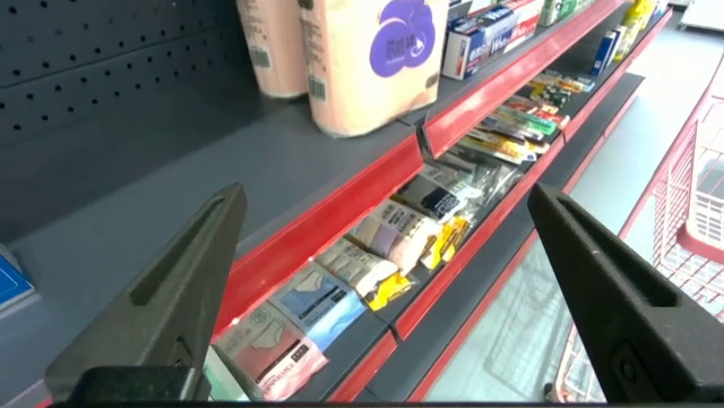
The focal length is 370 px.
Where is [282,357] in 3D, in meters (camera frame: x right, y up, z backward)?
(-0.131, -0.239, -0.617)

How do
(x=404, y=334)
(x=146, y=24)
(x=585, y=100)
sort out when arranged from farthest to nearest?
(x=585, y=100) > (x=404, y=334) > (x=146, y=24)

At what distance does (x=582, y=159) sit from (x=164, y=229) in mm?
1796

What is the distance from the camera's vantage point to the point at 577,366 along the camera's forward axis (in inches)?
44.84

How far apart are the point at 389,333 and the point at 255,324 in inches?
9.63

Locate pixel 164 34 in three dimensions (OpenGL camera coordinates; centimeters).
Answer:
(-24.6, 22.2, -46.2)

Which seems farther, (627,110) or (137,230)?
(627,110)

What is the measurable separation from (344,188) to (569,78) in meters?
1.41

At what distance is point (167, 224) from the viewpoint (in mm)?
303

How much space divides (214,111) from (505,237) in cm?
115.2

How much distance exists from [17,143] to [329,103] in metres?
0.34

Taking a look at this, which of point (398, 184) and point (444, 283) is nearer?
point (398, 184)

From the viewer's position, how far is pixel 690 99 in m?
2.32

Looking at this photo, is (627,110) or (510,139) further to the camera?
(627,110)

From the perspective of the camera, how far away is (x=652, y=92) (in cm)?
236.3

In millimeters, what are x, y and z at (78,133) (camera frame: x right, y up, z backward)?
(-319, 90, -417)

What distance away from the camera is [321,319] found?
66.0 centimetres

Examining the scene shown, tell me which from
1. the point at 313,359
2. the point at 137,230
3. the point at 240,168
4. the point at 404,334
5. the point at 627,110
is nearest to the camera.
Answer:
the point at 137,230

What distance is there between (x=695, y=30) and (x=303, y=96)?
4056mm

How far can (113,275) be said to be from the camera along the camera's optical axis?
27.1 centimetres

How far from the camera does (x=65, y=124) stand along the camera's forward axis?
1.380ft

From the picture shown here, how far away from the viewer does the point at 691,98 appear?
2334 millimetres

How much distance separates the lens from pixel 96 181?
35.4 centimetres
